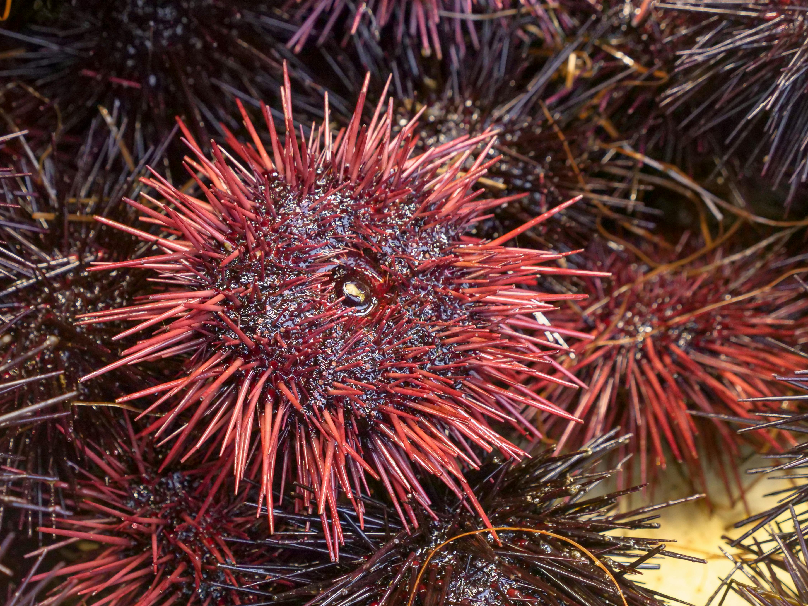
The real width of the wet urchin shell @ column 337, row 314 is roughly 6.3 in.
